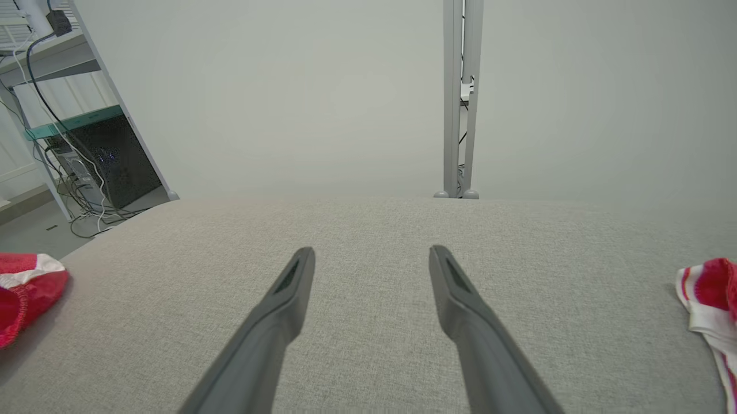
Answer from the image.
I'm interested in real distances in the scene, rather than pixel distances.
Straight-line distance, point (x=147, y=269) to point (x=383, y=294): 32cm.
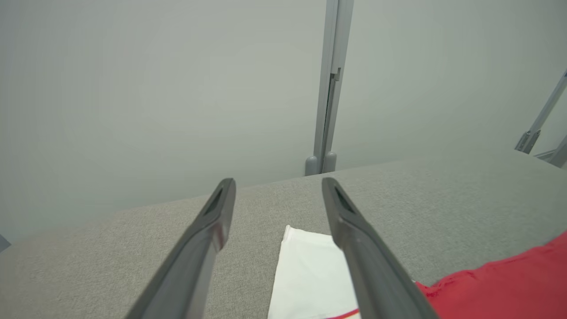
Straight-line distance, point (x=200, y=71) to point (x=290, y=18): 23cm.
